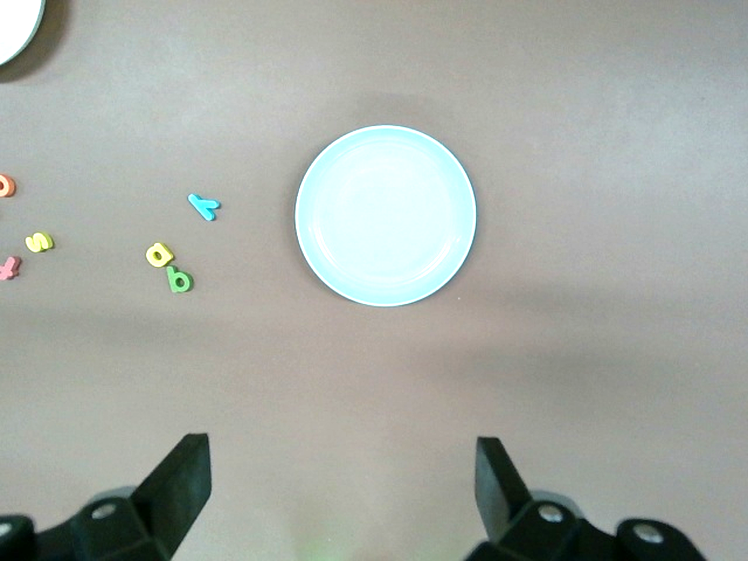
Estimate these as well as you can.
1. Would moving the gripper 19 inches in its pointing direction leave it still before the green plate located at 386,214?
no
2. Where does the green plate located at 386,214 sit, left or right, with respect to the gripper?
right
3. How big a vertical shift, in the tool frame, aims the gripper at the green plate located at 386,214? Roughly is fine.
up 4 inches
